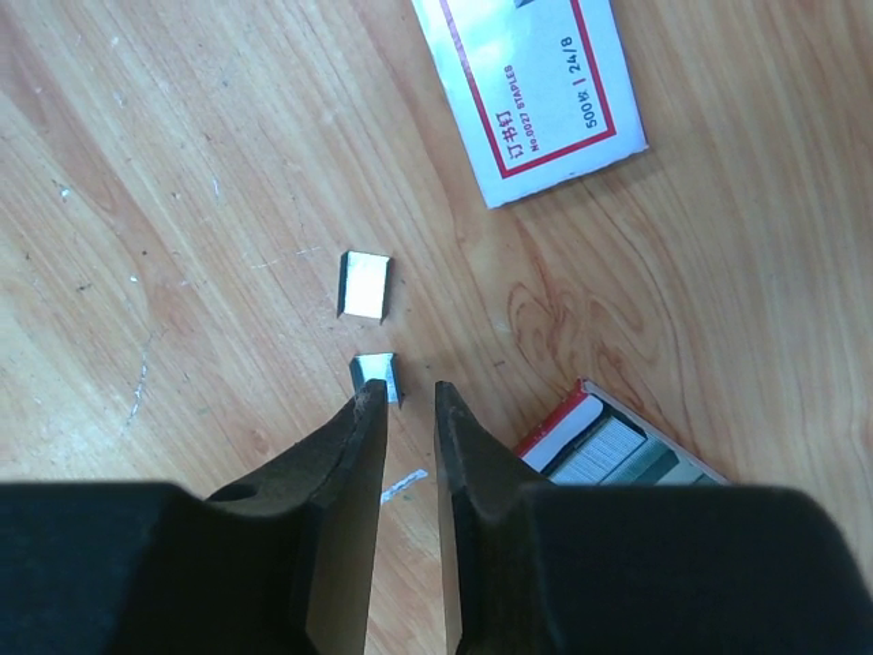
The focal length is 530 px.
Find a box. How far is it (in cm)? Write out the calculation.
Location: (532, 71)
Opposite edges: (451, 105), (620, 43)
Size in the image = sqrt((620 - 451)^2 + (105 - 43)^2) = 180 px
Physical size: about 3.8 cm
Depth = focal length * physical size / size in the image = 530 * 3.8 / 180 = 11.2 cm
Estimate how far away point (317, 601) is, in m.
0.07
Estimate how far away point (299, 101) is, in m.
0.13
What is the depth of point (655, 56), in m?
0.12
